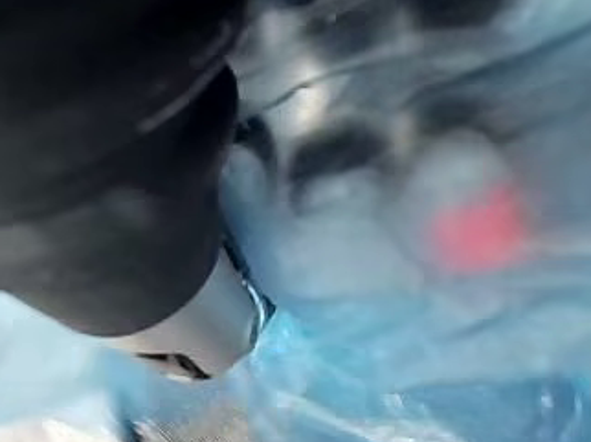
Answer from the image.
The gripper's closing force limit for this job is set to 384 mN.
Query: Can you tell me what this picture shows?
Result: It is a blurry close-up of a large dark rounded object with a pale grey end, set against crinkled, bluish see-through material with a pinkish-red spot on the right.
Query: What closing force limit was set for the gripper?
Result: The closing force limit is 384 mN.
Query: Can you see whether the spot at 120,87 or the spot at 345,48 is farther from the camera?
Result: the spot at 345,48
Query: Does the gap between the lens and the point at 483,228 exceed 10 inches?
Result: no
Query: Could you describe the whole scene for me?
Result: A dark, rounded shape fills the upper left and ends in a pale grey tip near the bottom. Behind it is shiny, light blue material that looks like clear plastic, with blurry dark and whitish shapes and a pinkish-red patch on the right. A patch of greyish-brown textured surface shows along the bottom edge.
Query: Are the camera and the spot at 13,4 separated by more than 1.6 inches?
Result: yes
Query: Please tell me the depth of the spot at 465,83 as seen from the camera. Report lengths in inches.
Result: 5.1 inches
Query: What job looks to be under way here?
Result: Possibly handling items in plastic, but it's unclear.
